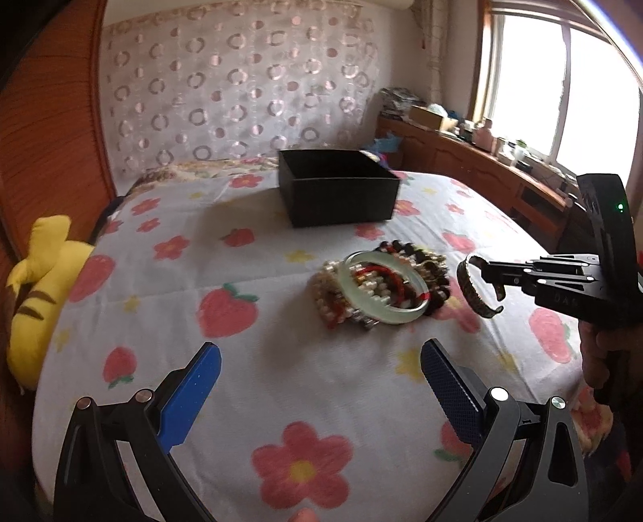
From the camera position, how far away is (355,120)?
6.238 feet

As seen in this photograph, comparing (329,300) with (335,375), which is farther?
(329,300)

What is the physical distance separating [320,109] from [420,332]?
2144 millimetres

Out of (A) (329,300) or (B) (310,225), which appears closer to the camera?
(A) (329,300)

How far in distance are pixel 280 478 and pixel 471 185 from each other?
5.460ft

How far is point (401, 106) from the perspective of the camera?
1705 millimetres

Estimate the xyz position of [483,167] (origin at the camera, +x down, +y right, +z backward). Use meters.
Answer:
(-0.637, 0.975, -1.152)

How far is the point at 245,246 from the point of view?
24.0cm

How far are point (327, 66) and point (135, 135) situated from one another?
5.462 feet

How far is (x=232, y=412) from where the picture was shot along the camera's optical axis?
12.2cm

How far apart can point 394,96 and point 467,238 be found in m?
2.15

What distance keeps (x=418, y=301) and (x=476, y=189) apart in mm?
1493

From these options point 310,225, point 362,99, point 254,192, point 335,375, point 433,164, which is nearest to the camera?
point 335,375

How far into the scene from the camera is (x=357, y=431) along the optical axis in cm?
12.0

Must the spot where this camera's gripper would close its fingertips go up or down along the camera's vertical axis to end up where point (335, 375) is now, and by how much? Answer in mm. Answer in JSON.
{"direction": "down", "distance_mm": 30}

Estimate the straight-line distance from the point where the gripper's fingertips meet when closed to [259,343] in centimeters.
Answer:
5.3

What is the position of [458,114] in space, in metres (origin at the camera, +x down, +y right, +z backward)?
(-1.338, 1.158, -1.528)

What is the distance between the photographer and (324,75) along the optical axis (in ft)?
5.12

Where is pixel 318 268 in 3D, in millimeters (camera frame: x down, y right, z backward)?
(-4, -2, -222)

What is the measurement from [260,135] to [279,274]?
6.562ft

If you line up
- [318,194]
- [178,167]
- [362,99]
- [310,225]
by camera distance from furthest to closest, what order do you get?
[362,99] → [178,167] → [310,225] → [318,194]

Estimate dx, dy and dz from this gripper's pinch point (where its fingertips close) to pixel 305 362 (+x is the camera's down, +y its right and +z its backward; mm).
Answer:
(23, -10, -23)

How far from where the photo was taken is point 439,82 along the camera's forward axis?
1.48m

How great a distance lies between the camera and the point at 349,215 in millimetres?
274

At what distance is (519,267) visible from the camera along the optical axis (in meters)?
0.17

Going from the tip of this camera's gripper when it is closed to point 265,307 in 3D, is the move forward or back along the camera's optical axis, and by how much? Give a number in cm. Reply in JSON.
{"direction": "forward", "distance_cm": 5.4}

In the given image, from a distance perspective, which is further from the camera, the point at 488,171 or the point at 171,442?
the point at 488,171
